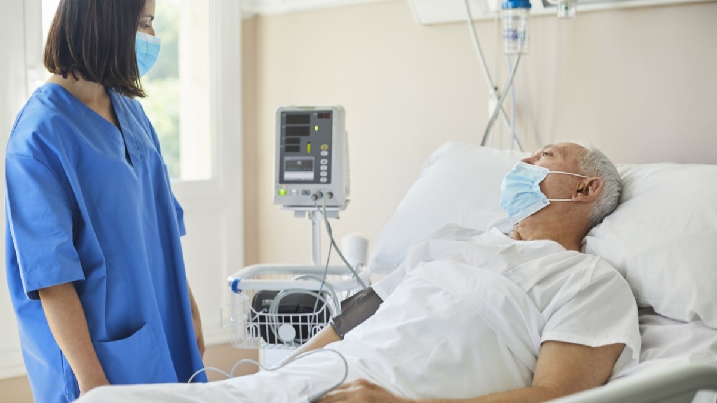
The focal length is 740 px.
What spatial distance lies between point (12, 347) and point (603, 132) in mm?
2063

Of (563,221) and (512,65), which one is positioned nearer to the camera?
(563,221)

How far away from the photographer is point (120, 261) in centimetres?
167

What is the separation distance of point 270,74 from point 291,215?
59cm

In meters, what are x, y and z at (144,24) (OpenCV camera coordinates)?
(-0.51, -0.42, 1.76)

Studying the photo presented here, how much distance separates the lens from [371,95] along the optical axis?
2.77m

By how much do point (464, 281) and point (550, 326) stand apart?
0.67 feet

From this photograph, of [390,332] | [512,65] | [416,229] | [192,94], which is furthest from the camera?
[192,94]

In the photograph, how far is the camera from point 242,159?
3.20 m

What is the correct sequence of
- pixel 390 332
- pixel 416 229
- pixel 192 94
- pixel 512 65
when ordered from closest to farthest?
pixel 390 332
pixel 416 229
pixel 512 65
pixel 192 94

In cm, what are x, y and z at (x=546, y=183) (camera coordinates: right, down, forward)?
(43, -4, 170)

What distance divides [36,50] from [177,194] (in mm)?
795

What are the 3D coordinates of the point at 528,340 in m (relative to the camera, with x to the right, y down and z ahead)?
(0.32, 0.26, 1.41)

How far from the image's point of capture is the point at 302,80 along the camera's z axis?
2963 mm

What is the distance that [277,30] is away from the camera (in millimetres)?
3043

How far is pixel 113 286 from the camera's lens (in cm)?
165

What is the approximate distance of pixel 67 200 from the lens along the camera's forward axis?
1.55 meters

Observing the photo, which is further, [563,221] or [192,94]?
[192,94]

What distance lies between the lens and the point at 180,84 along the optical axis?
3.24 metres

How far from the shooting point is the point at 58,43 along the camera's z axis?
1591mm

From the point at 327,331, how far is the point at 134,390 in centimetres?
56

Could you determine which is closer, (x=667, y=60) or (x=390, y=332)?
(x=390, y=332)

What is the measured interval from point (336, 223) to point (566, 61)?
1.10 metres
